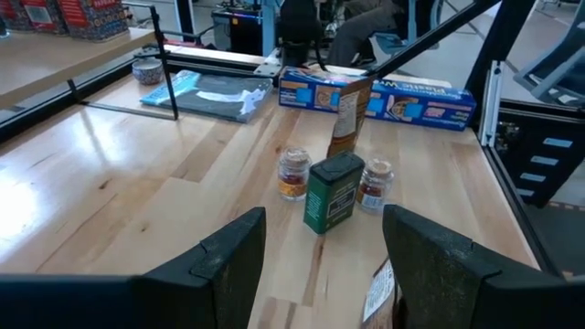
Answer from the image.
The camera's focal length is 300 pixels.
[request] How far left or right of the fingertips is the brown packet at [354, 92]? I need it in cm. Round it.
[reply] Right 7 cm.
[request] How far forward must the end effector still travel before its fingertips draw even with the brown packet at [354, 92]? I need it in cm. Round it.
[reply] About 31 cm.
